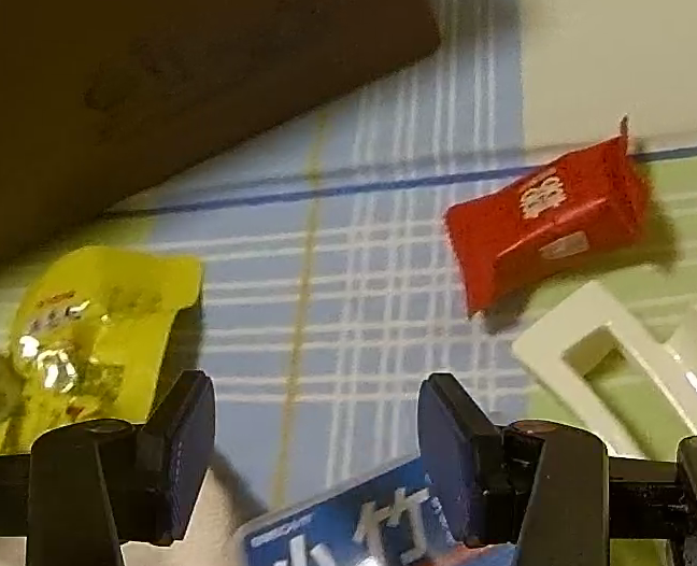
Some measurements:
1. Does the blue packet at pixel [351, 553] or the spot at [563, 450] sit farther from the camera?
blue packet at pixel [351, 553]
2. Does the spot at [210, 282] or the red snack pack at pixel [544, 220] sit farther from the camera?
spot at [210, 282]
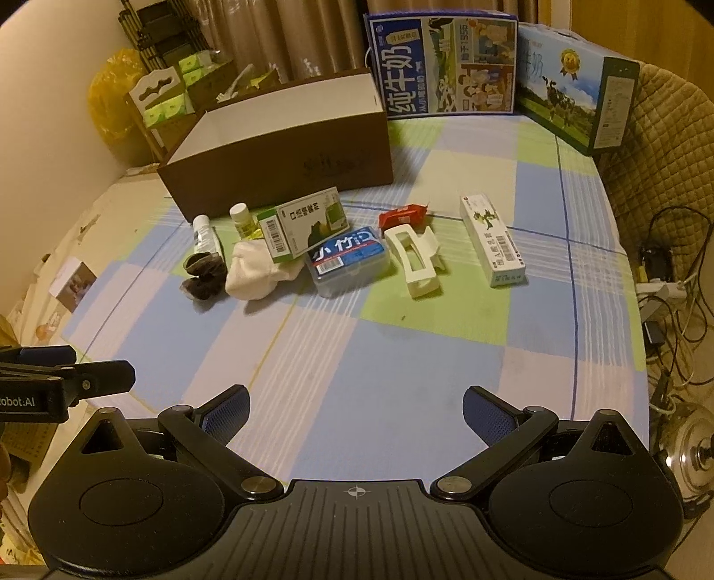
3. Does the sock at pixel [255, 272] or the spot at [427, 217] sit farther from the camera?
spot at [427, 217]
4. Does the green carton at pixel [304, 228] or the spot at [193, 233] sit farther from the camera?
spot at [193, 233]
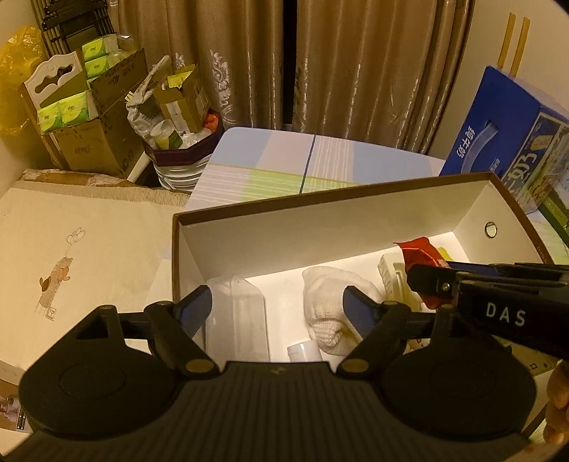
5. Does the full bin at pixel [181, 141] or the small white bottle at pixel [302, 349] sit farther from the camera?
full bin
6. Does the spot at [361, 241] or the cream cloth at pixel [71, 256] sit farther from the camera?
cream cloth at pixel [71, 256]
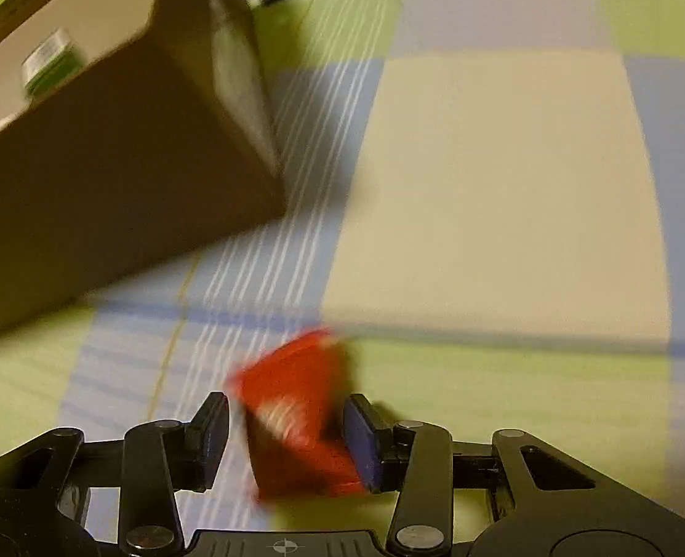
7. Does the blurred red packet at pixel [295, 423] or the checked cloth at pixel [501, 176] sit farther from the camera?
checked cloth
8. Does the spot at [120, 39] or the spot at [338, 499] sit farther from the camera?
spot at [120, 39]
